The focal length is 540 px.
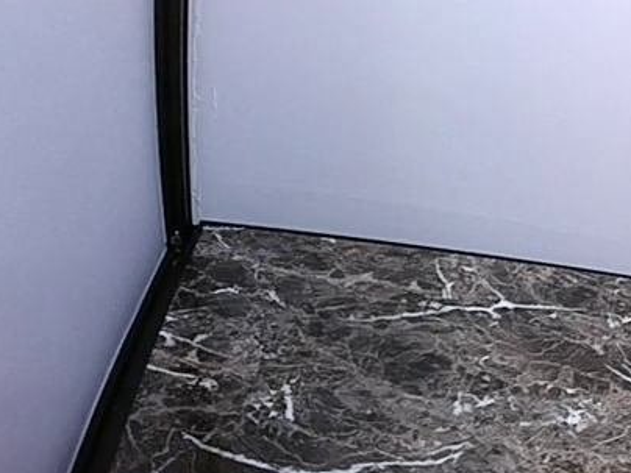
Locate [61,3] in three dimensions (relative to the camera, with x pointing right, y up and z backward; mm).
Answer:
(-179, 166, -327)

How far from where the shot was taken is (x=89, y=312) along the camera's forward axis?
0.432m

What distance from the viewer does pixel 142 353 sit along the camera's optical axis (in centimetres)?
47.1

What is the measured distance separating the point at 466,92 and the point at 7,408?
52.5 centimetres

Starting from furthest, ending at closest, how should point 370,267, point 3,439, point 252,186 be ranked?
point 252,186 → point 370,267 → point 3,439

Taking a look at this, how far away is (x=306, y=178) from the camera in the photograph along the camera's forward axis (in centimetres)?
63.5

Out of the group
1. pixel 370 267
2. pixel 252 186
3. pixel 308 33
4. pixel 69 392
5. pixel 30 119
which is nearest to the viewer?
pixel 30 119

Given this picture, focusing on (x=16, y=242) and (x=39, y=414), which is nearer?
(x=16, y=242)

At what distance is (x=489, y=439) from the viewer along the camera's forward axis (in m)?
0.413

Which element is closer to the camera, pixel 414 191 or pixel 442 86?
pixel 442 86

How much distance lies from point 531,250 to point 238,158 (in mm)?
389

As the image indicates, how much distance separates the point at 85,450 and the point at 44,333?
0.111 meters

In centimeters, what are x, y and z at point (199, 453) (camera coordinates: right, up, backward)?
(-9.3, -16.6, -38.6)

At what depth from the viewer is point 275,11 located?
1.755ft

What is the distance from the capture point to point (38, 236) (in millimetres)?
339

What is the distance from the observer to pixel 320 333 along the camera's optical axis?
0.507 metres

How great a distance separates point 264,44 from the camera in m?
0.555

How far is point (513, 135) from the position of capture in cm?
58.1

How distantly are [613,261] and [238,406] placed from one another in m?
0.534

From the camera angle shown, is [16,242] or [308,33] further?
[308,33]

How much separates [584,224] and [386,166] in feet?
0.887

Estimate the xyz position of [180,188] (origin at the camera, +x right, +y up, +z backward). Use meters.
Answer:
(-0.162, 0.059, -0.628)

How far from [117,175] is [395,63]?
0.307 metres
